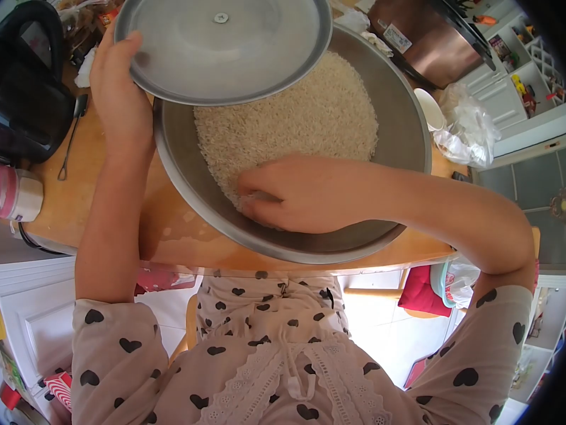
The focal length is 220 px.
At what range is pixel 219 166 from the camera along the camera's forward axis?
0.745 feet

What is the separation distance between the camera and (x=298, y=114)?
246mm

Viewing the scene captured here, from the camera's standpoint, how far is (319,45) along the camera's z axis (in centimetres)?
13.2

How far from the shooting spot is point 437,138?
32.7cm

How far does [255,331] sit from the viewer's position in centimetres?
29.7

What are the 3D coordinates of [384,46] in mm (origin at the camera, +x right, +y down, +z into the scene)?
(216, -326, 306)

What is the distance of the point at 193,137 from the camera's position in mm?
212

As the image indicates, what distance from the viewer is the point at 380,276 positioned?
1132mm

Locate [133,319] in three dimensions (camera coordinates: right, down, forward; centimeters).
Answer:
(-16.7, 12.5, 18.3)

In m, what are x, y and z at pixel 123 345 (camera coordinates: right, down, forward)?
(-0.164, 0.144, 0.151)

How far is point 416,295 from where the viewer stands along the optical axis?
65.6 centimetres

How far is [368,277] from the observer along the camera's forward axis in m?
1.128
